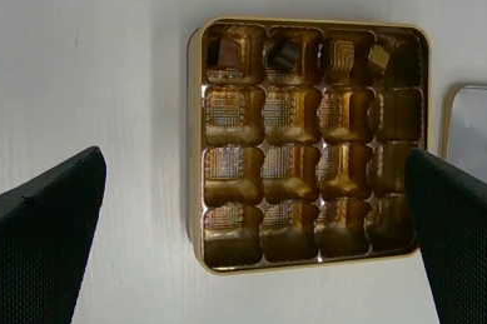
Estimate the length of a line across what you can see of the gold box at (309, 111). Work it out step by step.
True size ≈ 17.6 cm
Endpoints: (309, 20), (309, 263)
Size in the image = 263 - 20 = 243 px
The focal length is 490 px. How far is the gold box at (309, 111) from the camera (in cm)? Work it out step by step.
Distance = focal length * true size / size in the image = 490 * 17.6 / 243 = 35.5 cm
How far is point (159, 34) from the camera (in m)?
0.377
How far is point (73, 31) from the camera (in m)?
0.360
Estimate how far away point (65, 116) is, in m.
0.360
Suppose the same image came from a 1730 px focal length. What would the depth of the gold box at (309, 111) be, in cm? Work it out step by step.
Distance = focal length * true size / size in the image = 1730 * 17.6 / 243 = 125.3 cm
